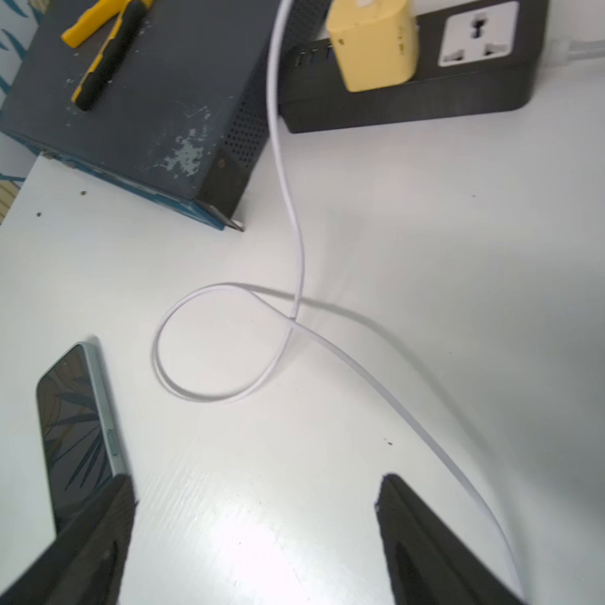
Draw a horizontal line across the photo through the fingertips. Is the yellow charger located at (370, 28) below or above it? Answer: above
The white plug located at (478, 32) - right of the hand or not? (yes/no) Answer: yes
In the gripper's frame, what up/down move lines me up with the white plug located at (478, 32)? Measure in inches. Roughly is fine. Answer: up: 5 in
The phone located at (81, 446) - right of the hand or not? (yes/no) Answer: no
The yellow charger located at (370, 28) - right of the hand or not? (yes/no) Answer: yes
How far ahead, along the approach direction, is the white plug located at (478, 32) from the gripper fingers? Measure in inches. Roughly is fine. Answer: 7 in
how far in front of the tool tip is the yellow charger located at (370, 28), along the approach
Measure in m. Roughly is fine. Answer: 0.16 m
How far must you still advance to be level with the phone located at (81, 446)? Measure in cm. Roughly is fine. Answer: 13 cm
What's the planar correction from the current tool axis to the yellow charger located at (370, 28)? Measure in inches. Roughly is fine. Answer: right: 2 in; up: 5 in
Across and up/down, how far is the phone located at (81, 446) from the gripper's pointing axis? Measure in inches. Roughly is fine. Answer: left: 6 in; down: 5 in
